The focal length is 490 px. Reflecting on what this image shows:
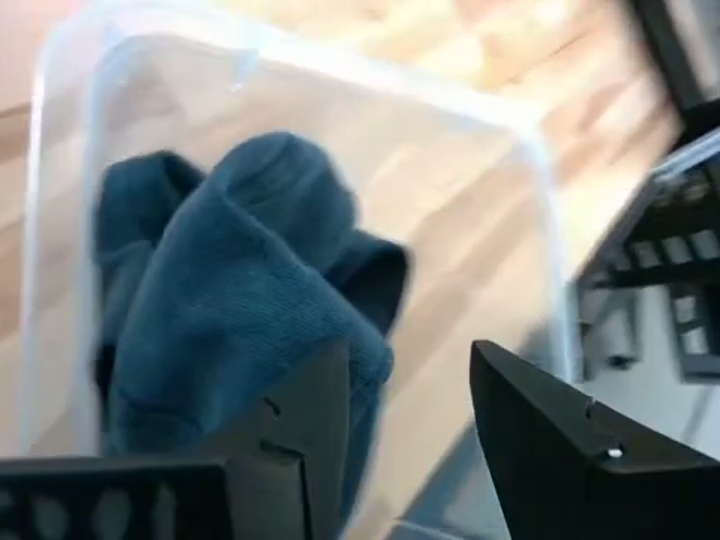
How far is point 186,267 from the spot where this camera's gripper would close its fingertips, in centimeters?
8.5

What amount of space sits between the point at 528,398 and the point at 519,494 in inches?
0.69

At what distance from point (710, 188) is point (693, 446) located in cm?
207.8

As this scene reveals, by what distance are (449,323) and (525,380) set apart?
28.6 centimetres

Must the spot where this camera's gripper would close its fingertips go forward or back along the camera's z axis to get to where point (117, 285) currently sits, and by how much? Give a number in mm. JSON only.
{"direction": "forward", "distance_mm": 120}

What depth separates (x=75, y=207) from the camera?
0.792 feet

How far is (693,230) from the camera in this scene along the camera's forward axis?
672 millimetres

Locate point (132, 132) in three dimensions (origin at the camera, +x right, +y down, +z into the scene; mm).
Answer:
(-120, -73, 260)

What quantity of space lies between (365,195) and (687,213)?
0.565 metres

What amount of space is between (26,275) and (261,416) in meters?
0.213

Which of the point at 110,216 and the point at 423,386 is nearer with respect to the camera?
the point at 110,216

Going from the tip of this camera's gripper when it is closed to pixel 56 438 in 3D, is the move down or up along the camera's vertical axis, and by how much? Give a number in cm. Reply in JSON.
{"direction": "down", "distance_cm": 5.8}

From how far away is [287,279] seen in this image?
14.9 centimetres

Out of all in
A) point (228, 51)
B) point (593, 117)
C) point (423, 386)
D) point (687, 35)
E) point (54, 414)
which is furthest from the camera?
point (687, 35)

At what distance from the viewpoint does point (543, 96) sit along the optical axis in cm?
46.4

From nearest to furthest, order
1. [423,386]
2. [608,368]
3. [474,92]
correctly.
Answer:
1. [423,386]
2. [474,92]
3. [608,368]

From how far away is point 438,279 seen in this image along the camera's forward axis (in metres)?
0.364

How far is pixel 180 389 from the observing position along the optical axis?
6.29 inches

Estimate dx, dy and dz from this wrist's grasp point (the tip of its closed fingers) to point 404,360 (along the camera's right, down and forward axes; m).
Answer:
(0.018, 0.043, 0.228)

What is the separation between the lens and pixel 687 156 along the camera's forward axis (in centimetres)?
56.7

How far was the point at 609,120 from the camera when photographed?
1.728 ft

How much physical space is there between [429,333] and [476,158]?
155mm

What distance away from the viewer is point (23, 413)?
220 mm

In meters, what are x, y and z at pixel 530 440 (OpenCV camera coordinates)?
(0.027, 0.027, 0.075)

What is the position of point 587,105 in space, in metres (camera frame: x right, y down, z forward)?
(0.240, -0.174, 0.506)

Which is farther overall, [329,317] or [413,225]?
[413,225]

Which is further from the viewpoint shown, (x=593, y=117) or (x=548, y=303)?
(x=593, y=117)
